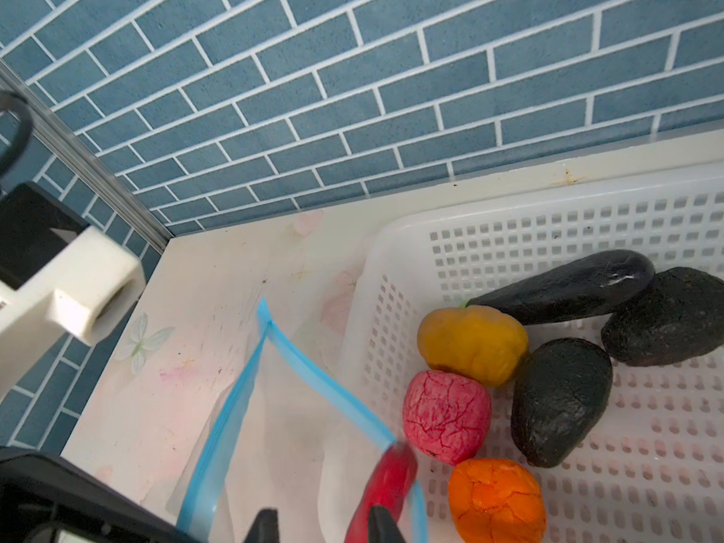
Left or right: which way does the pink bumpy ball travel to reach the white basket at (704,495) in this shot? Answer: right
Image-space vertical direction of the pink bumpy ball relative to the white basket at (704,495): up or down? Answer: up
